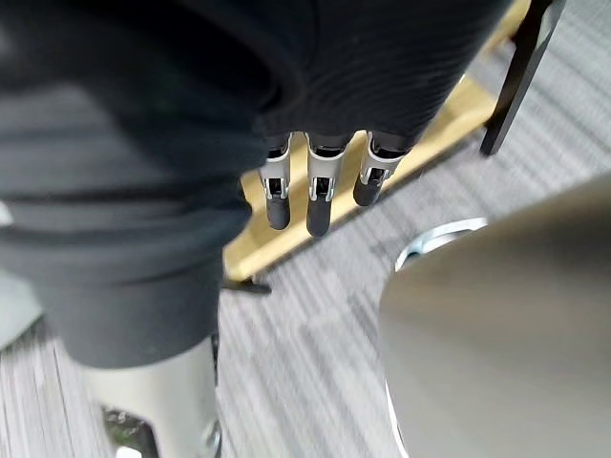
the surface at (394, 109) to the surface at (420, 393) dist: 0.141 meters
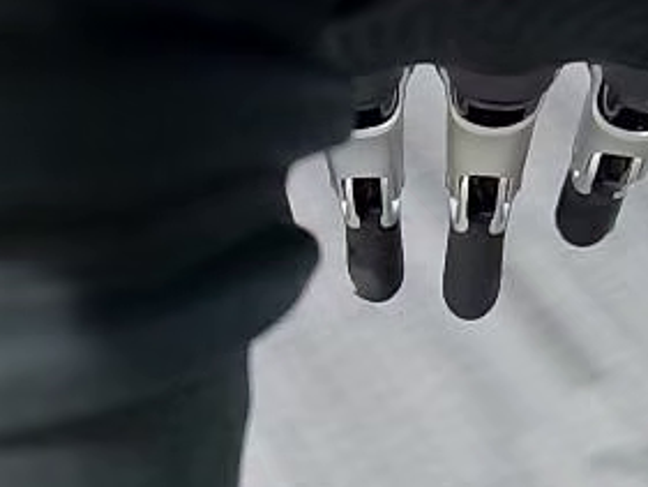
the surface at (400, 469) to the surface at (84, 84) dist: 0.543 meters
